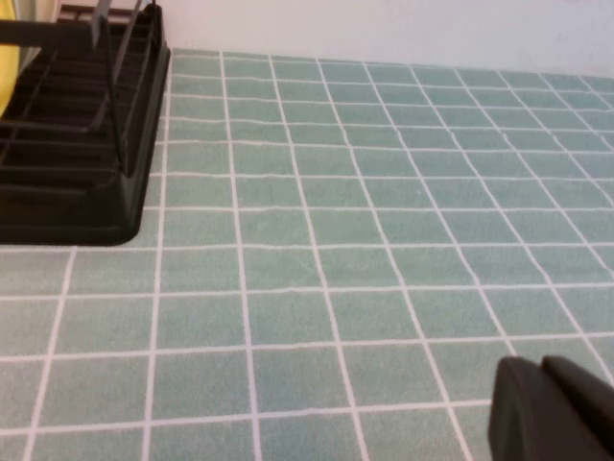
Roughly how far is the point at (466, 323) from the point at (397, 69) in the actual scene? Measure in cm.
32.5
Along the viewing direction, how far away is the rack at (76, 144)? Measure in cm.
36.1
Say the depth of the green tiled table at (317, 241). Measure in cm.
37.3
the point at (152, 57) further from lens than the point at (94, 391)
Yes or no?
Yes
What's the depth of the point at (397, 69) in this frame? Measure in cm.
58.0
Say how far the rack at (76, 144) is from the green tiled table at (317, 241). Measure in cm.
16.1
